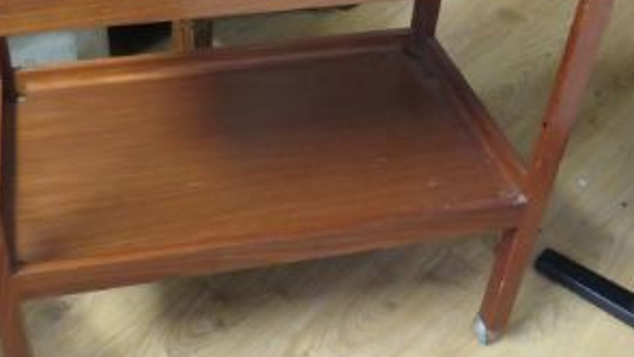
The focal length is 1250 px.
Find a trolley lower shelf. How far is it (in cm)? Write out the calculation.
Position in the image: (243, 162)
Endpoints: (3, 183), (506, 140)
Size in the image = √((506 − 3)² + (183 − 140)²) = 505 px
Physical size ≈ 63.0 cm
Distance from the camera = focal length × physical size / size in the image = 1250 × 63.0 / 505 = 155.9 cm
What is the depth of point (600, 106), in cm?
213.5
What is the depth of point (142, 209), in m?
1.483
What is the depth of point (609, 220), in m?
1.881
